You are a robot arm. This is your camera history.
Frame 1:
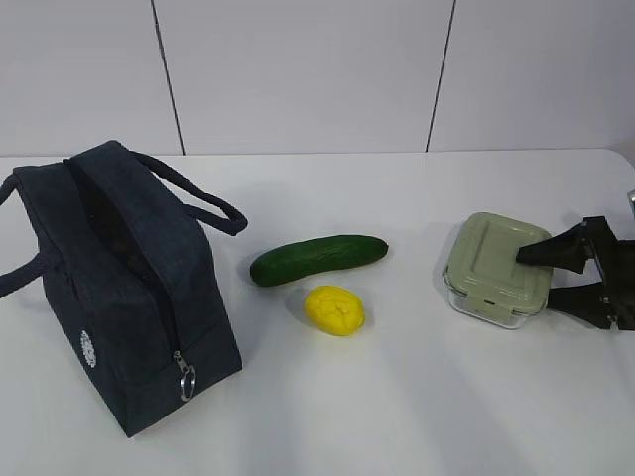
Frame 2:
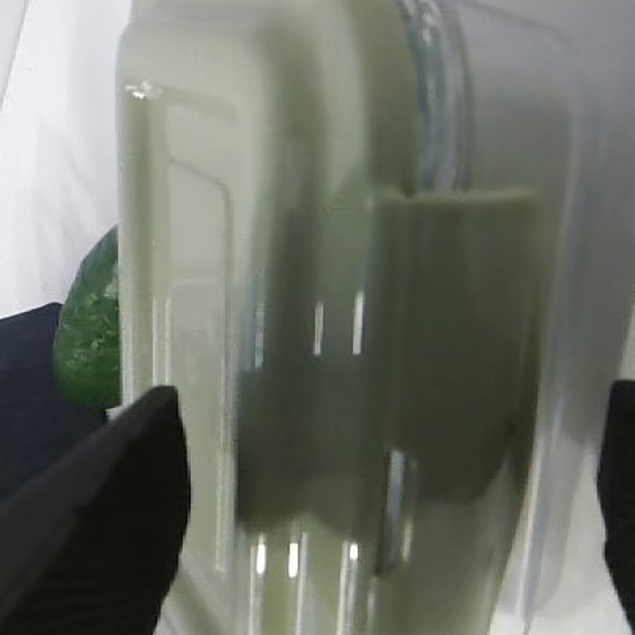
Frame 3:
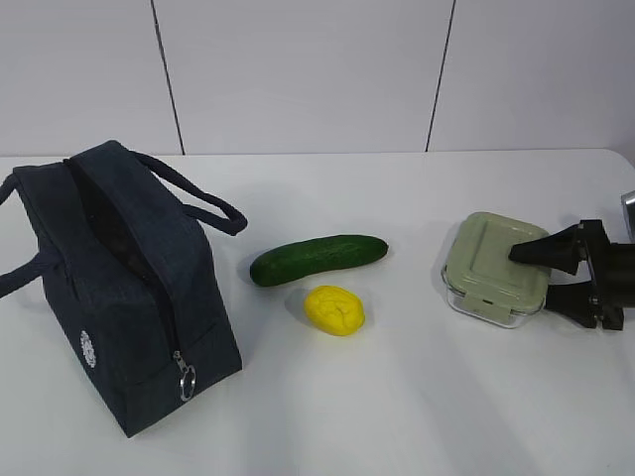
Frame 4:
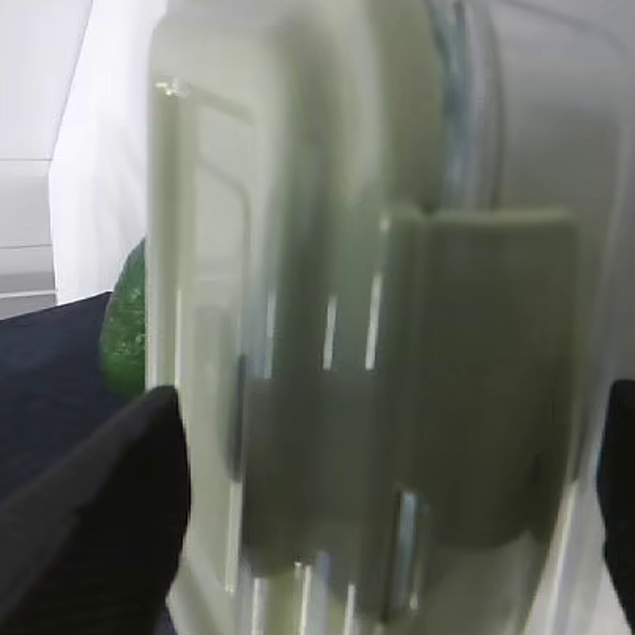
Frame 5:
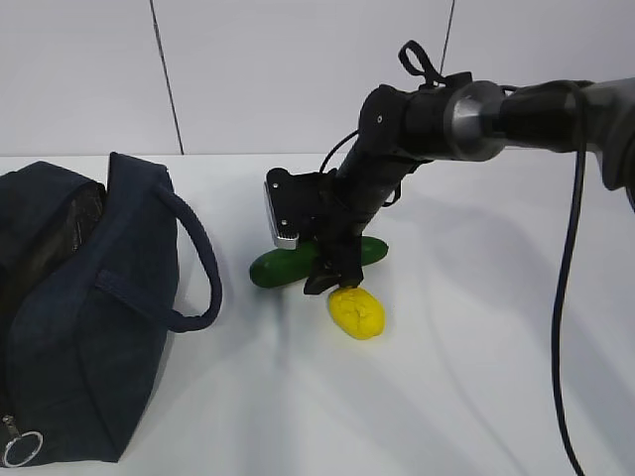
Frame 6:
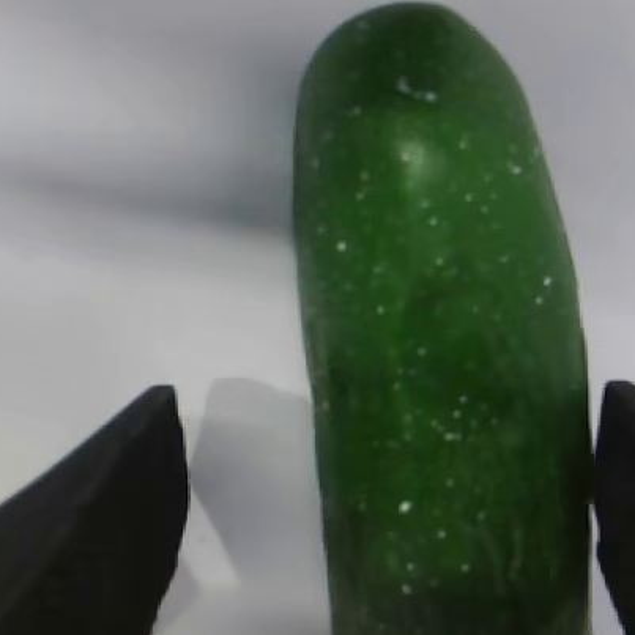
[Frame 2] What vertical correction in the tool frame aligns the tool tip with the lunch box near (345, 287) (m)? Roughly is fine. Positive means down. -0.03
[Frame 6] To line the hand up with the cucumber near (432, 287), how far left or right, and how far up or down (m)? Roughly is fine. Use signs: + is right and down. (+0.01, -0.03)
